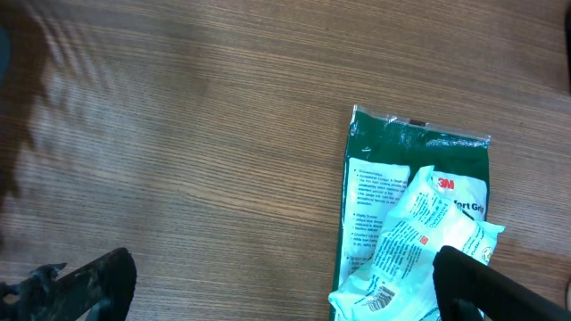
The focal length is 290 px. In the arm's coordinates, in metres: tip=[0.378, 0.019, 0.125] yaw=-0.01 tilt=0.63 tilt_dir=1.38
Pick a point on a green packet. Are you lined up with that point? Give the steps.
Green packet: at (397, 144)
Going straight down, the gripper lands at: (262, 232)
Gap right in the image ≈ 0.114 m
Gap up in the image ≈ 0.075 m
Image right, in the arm's axes = (cos(yaw), sin(yaw)) = (cos(-0.01), sin(-0.01)) = (1.000, -0.010)
Image up, in the arm's axes = (-sin(yaw), cos(yaw)) = (0.010, 1.000)
Move = gap right × image right + gap up × image up = 0.114 × (1.000, -0.010) + 0.075 × (0.010, 1.000) = (0.115, 0.074) m
Goal = tip + move = (0.378, 0.019) + (0.115, 0.074) = (0.493, 0.093) m
Length of the move = √(0.115² + 0.074²) = 0.137 m
Lined up (within 0.02 m)? 0.137 ≥ 0.02, so no
